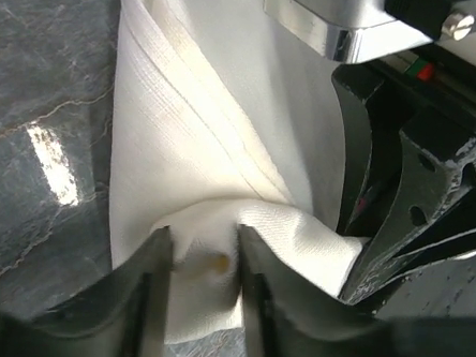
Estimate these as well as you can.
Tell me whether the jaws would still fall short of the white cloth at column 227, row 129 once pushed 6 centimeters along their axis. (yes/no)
no
